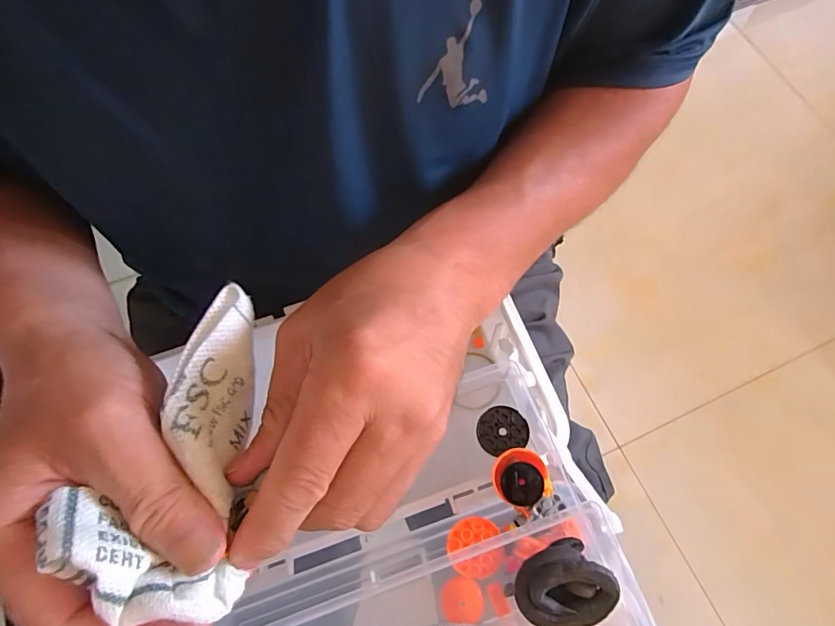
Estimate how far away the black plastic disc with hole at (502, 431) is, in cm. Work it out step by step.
Opposite edges: (475, 431), (529, 431)
Physical span ≈ 3.3 cm
Apparent span = 529 − 475 = 54 px
Focal length ≈ 450 px
Depth = focal length × physical span ÷ apparent span = 450 × 3.3 ÷ 54 = 27.5 cm
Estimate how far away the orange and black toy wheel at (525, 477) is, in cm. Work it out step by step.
Opposite edges: (522, 448), (522, 510)
Physical span ≈ 3.4 cm
Apparent span = 510 − 448 = 62 px
Depth = focal length × physical span ÷ apparent span = 450 × 3.4 ÷ 62 = 24.7 cm
